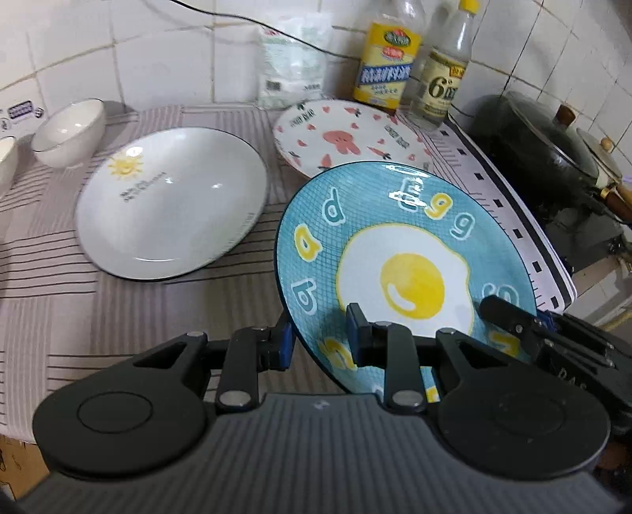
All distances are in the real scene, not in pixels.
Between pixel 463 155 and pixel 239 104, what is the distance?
0.369 meters

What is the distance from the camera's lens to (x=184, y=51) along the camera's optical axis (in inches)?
12.73

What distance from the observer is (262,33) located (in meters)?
0.316

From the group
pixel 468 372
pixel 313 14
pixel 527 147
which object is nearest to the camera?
pixel 468 372

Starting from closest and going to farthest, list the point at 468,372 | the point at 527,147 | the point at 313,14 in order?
the point at 468,372 → the point at 313,14 → the point at 527,147

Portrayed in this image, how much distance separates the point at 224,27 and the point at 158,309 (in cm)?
36.8

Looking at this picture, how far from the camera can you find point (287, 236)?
6.90 inches

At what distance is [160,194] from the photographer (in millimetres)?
269

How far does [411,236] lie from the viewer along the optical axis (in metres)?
0.222

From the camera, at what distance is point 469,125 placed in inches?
22.69

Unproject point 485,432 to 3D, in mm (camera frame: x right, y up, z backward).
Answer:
(34, -38, -44)

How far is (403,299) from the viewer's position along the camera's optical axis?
0.194 m

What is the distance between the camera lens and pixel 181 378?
65 millimetres

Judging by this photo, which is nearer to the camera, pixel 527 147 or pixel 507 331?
pixel 507 331

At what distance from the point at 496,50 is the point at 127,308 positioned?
717 mm

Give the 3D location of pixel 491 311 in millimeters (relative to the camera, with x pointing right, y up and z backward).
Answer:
(124, -48, -184)

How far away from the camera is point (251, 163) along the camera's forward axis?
0.282 m

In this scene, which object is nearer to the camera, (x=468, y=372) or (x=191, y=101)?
(x=468, y=372)

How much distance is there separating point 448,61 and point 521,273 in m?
0.345

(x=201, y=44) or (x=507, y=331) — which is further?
(x=201, y=44)

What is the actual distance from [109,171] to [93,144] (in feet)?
0.291

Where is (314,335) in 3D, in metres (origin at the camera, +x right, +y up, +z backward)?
(-0.003, -0.046, -0.146)

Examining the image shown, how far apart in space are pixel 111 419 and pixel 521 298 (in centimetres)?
24.5
